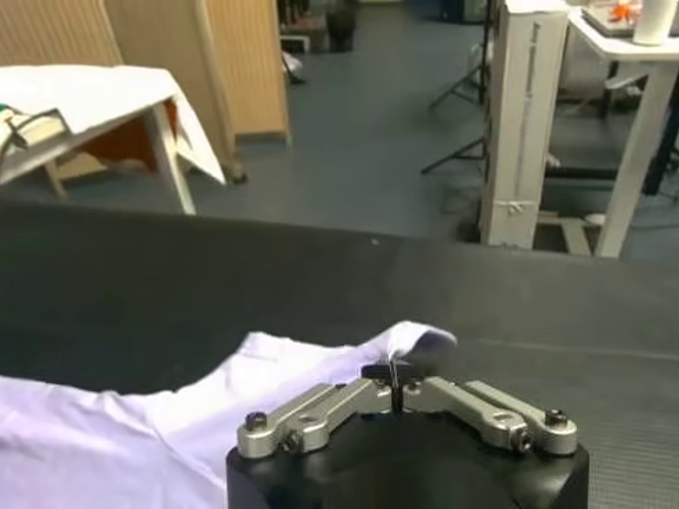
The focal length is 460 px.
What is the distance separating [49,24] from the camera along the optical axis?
6.745 ft

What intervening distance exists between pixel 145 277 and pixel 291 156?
222.5 cm

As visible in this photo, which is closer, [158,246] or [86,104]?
[158,246]

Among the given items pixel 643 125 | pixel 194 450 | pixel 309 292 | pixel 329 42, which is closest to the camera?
pixel 194 450

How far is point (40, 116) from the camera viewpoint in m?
0.811

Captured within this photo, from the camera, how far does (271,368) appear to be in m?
0.289

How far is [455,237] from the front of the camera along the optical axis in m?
1.786

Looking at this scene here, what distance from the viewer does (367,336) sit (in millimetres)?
327

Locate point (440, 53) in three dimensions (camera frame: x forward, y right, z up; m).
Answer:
(4.226, 0.951, 1.886)

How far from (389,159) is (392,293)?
7.035 feet

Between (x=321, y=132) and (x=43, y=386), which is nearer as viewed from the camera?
(x=43, y=386)

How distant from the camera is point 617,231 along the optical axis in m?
1.241

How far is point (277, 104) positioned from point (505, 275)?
7.759 ft

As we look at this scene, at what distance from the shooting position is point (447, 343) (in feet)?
1.028

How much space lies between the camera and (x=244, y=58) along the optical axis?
2.331 meters

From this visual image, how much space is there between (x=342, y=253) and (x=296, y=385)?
157 mm

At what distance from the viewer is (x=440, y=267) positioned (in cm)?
38.1

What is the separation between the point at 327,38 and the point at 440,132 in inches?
99.61

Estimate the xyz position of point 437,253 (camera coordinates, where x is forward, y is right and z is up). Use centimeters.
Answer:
(39.8, 8.7, 0.1)

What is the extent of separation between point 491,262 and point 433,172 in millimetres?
1973

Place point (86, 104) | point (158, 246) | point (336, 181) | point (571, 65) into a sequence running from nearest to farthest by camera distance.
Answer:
point (158, 246)
point (86, 104)
point (336, 181)
point (571, 65)

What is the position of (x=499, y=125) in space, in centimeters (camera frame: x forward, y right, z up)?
(100.2, 36.1, 29.0)
